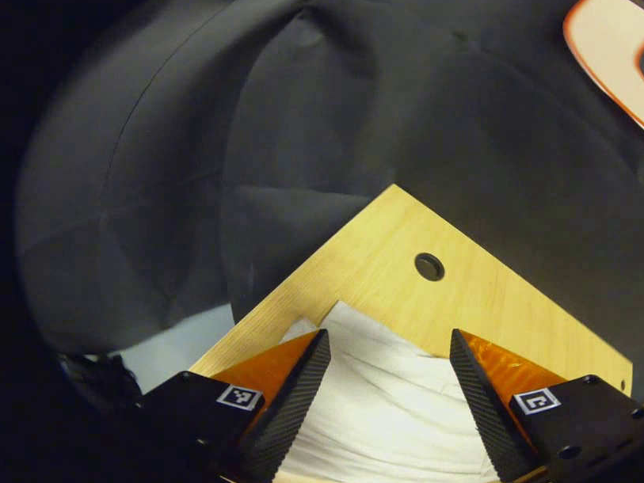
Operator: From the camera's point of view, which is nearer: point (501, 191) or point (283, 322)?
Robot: point (283, 322)
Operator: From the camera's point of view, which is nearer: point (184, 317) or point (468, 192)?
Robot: point (468, 192)
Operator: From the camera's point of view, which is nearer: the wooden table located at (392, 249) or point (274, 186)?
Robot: the wooden table located at (392, 249)
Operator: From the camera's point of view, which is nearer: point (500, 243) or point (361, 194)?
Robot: point (500, 243)
